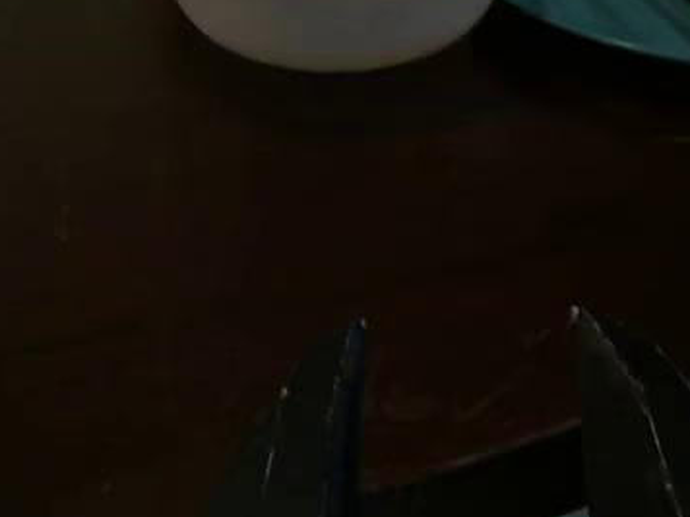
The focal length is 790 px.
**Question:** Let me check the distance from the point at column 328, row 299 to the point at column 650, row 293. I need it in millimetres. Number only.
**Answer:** 82

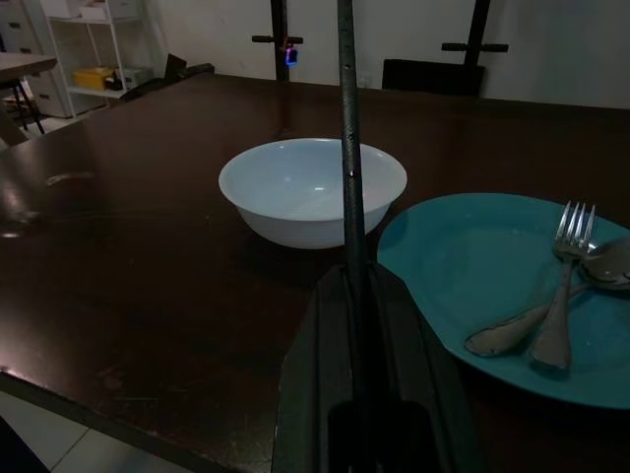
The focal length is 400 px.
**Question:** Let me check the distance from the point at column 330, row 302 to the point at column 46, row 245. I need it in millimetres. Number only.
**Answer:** 314

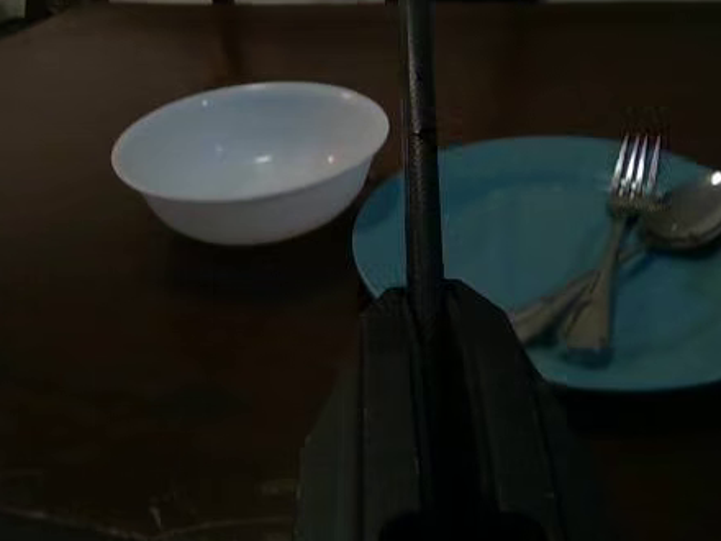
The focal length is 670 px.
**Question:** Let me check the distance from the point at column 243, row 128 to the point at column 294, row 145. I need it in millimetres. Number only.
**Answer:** 33

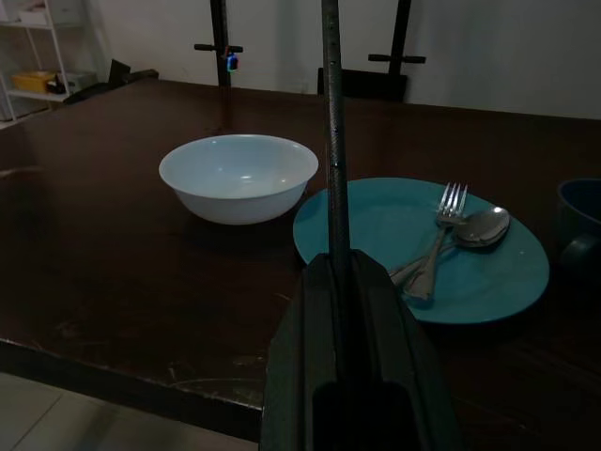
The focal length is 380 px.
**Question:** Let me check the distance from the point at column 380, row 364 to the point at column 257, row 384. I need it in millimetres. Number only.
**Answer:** 153

